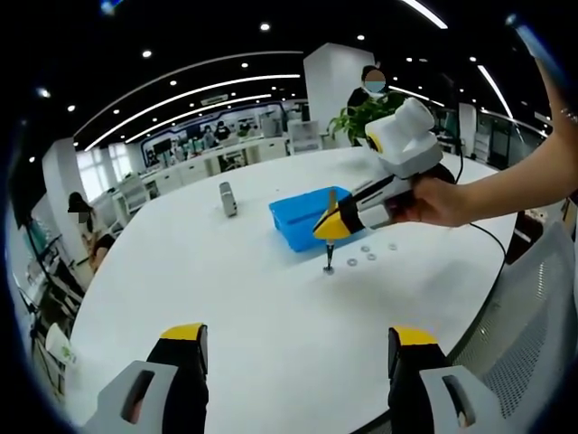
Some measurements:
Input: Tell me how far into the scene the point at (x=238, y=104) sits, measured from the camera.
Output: about 434.5 cm
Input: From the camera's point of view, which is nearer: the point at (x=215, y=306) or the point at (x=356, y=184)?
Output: the point at (x=215, y=306)
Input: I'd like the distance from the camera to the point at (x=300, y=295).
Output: about 24.9 cm
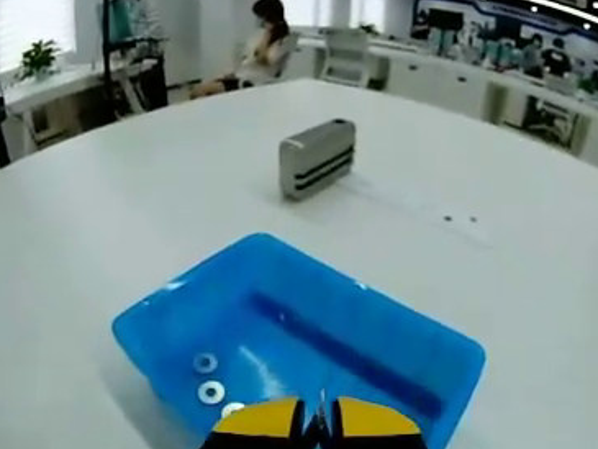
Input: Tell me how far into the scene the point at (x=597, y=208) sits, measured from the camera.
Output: about 41.5 cm
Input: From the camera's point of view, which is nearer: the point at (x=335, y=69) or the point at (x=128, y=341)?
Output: the point at (x=128, y=341)
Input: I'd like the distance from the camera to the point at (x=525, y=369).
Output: about 19.5 cm
